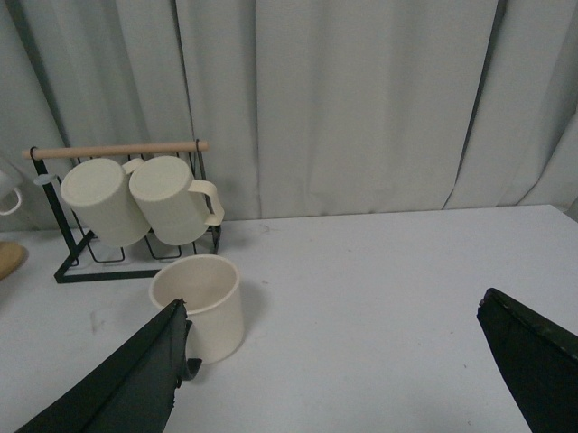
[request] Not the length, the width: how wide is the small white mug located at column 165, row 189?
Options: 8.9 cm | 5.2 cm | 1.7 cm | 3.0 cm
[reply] 8.9 cm
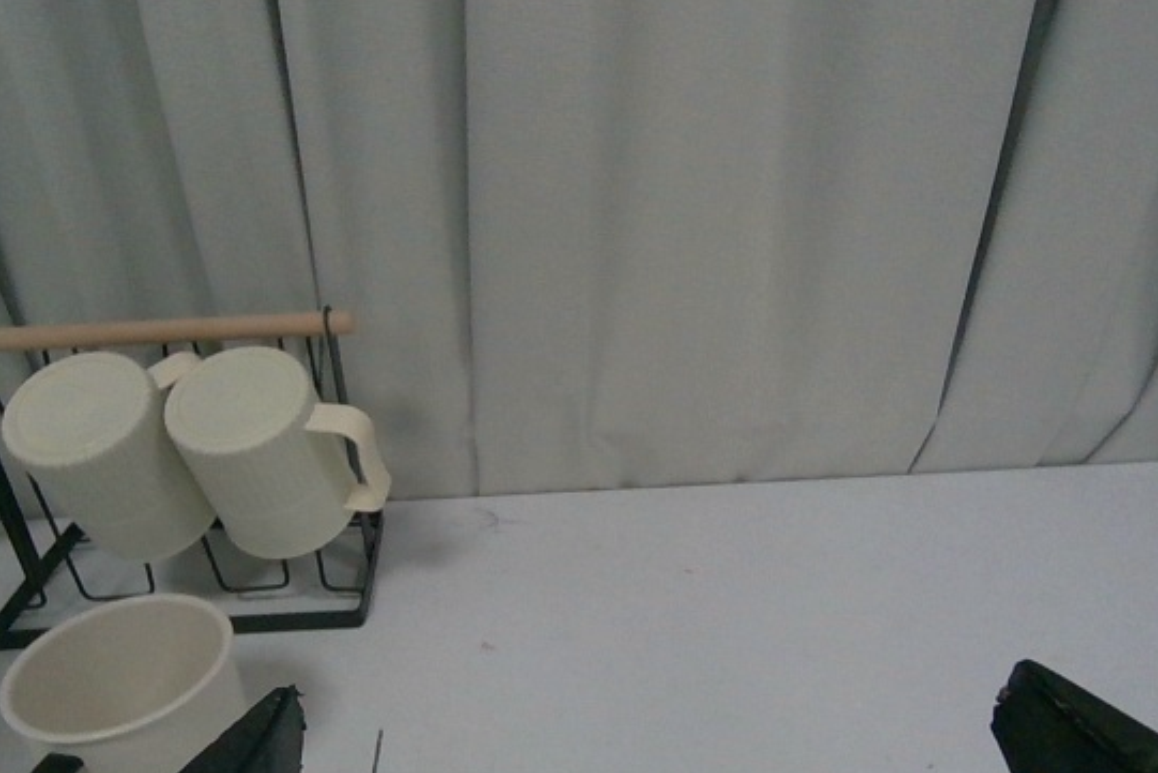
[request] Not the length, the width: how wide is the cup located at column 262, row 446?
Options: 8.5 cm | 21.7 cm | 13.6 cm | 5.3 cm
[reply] 8.5 cm
